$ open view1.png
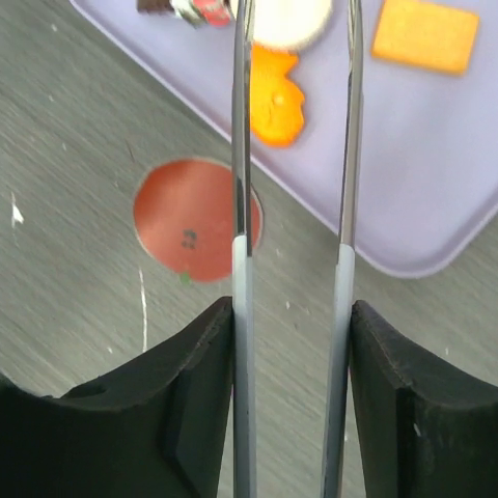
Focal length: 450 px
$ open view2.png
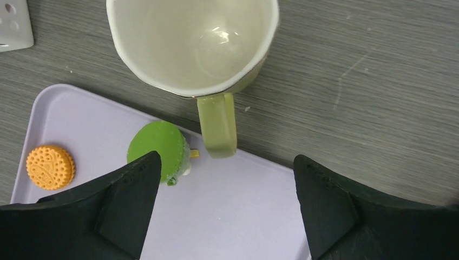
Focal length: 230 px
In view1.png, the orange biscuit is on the right.
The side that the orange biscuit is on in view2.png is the left.
